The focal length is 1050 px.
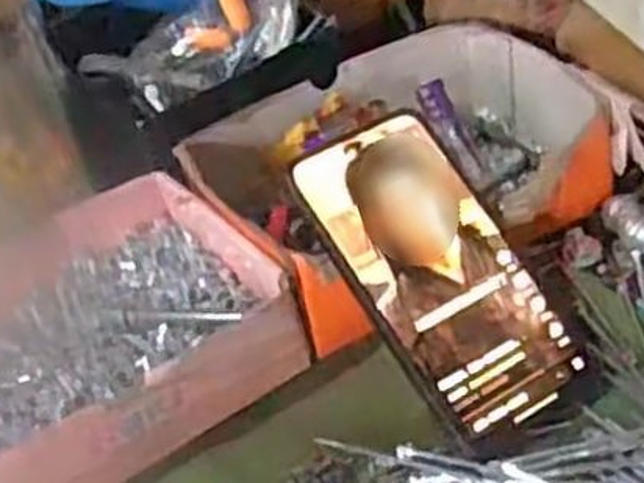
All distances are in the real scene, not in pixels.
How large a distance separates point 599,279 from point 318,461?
168 millimetres

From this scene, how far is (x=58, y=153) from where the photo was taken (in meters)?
0.550

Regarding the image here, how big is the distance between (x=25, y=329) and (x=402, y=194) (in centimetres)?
19.9

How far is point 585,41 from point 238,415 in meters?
0.274

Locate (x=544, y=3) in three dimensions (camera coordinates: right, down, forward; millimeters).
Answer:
(131, -140, 609)

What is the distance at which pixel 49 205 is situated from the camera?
0.553 metres

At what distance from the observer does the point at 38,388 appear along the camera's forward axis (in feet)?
1.571

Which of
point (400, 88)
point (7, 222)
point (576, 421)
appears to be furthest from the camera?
point (400, 88)

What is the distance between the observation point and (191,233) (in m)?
0.546

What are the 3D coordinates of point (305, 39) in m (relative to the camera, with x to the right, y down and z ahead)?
(-0.008, -0.112, 0.593)

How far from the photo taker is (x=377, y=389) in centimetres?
49.7

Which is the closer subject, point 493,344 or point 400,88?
point 493,344

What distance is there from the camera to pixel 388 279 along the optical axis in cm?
45.9

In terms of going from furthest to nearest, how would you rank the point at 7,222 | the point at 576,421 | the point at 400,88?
the point at 400,88 → the point at 7,222 → the point at 576,421

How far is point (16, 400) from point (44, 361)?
3.3cm

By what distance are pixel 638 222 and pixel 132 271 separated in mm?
260

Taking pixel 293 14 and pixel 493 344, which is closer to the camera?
pixel 493 344

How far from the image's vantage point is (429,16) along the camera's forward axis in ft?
2.218

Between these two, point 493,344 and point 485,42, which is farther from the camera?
point 485,42

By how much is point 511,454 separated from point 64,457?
185mm

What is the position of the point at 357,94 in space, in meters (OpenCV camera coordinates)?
(0.021, -0.084, 0.603)

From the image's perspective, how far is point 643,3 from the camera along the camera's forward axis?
1.510 ft

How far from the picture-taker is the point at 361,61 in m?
0.610
